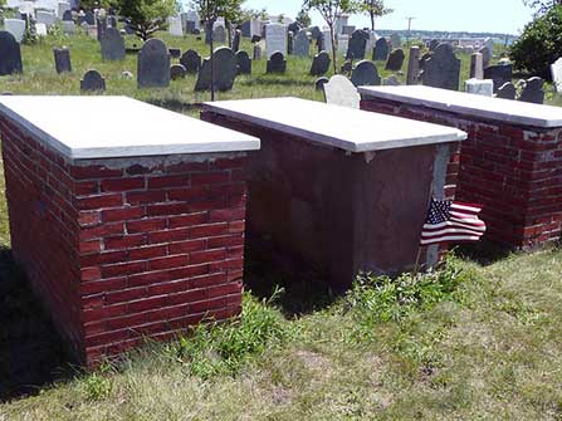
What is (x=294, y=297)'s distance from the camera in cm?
456

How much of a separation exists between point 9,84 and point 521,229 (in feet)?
37.8

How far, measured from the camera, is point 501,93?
13.3 metres

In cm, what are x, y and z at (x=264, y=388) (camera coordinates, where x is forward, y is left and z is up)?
(345, 9, -99)

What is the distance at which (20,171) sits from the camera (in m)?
4.33

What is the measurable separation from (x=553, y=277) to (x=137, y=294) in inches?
130

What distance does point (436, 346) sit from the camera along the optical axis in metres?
3.92

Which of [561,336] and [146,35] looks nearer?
[561,336]

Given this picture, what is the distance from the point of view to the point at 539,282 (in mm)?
4845

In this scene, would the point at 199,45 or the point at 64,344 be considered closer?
the point at 64,344

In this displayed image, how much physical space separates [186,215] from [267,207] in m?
1.98

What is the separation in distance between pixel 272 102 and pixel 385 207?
2.13m

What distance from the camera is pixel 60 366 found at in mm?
3598

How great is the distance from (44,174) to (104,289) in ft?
2.83

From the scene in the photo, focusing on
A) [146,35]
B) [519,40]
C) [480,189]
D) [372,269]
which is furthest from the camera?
[146,35]

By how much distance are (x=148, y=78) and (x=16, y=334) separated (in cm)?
1112

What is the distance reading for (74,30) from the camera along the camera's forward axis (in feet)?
89.9

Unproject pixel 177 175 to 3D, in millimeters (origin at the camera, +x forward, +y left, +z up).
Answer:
(3419, 567, 194)

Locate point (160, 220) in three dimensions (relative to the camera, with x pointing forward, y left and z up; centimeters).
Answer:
(344, 67, -6)

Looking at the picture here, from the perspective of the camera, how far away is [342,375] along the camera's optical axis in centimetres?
359

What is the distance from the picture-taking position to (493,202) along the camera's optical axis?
220 inches

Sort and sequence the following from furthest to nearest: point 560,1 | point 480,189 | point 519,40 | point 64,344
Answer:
point 560,1
point 519,40
point 480,189
point 64,344

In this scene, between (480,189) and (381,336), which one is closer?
(381,336)
